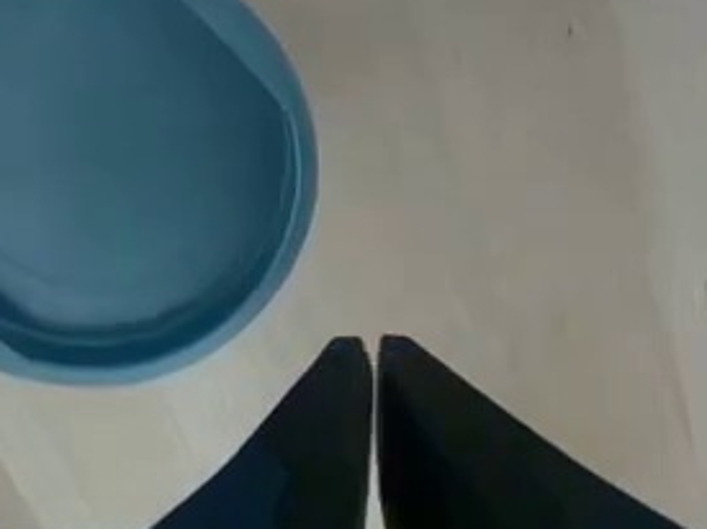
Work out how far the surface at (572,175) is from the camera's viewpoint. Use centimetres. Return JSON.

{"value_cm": 22.3}

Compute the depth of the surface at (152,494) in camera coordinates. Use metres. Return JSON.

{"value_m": 0.233}

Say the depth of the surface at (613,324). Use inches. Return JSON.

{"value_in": 9.6}

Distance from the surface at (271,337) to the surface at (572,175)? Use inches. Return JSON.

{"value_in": 3.6}

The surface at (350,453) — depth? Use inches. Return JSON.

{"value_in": 2.9}

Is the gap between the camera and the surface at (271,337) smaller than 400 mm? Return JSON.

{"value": true}

